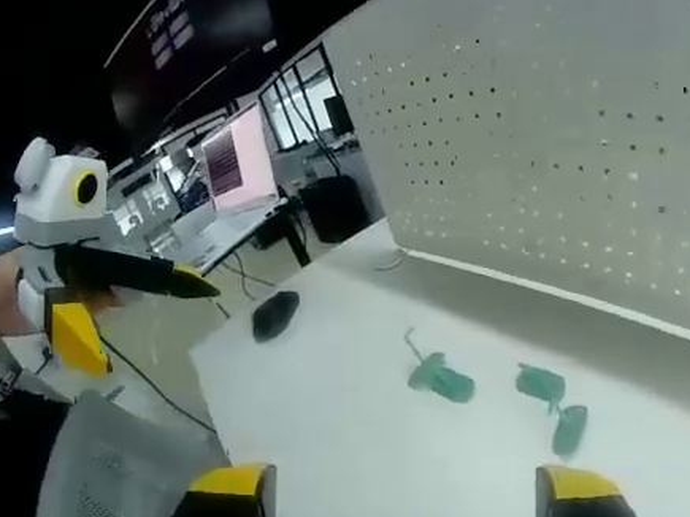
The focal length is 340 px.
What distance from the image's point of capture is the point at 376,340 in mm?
383

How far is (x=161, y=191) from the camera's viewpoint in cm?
552.4

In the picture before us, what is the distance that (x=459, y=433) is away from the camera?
0.23 m

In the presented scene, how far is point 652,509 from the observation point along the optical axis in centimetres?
9.7

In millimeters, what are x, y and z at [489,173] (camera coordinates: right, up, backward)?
(148, 95, -326)

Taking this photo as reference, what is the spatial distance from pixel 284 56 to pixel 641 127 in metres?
6.26

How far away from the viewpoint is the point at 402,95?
36.8cm

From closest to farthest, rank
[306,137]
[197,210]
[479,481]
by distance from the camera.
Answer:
[479,481], [197,210], [306,137]

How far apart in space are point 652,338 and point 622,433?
0.12 meters

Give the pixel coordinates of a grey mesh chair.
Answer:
[108,509]

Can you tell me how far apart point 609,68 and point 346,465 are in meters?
0.39

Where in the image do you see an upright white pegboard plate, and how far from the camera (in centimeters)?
(633, 129), 17.4 centimeters

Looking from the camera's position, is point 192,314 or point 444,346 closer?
point 444,346

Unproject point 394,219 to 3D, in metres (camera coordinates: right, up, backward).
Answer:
(0.076, 0.062, -0.522)

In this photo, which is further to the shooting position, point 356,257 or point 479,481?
point 356,257

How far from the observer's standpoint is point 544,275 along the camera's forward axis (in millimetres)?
326

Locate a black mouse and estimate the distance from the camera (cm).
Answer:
(275, 314), 50.0 cm

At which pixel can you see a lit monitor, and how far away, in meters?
[233, 159], 0.800 meters

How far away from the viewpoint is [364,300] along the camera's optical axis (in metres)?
0.47

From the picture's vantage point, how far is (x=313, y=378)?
1.197ft

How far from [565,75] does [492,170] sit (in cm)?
13.7
